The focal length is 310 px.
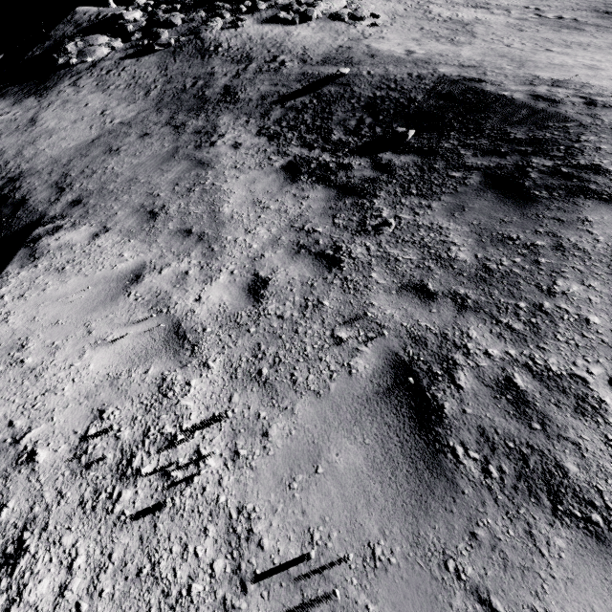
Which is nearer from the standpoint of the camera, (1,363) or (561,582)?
(561,582)

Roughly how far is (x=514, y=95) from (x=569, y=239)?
593cm

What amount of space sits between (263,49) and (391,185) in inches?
544

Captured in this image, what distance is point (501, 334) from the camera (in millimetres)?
2807

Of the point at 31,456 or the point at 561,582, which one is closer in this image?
the point at 561,582

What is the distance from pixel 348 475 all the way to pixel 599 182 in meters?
5.22

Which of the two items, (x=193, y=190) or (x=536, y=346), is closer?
(x=536, y=346)

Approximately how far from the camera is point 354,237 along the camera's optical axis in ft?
14.8

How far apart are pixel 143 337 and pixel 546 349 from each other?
3936 millimetres

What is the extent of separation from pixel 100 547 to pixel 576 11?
93.0 feet

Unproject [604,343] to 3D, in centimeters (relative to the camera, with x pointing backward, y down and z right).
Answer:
(-256, 32, 250)

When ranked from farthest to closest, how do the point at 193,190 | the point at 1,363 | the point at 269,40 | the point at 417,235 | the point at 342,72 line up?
the point at 269,40
the point at 342,72
the point at 193,190
the point at 417,235
the point at 1,363

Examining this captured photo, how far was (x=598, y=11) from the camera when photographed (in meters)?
16.6

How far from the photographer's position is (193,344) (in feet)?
10.8

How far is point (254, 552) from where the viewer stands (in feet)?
6.20

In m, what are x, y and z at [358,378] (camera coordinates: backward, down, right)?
(-2.71, 0.64, 0.46)

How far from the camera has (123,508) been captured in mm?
2102

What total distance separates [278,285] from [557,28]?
20.4 meters

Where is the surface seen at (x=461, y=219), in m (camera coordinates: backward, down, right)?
(-4.33, -1.22, 2.20)

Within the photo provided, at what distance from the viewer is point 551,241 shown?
3.58 meters

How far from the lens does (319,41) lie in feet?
48.8

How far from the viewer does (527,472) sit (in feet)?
6.45

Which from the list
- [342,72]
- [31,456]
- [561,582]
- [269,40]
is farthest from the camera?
[269,40]
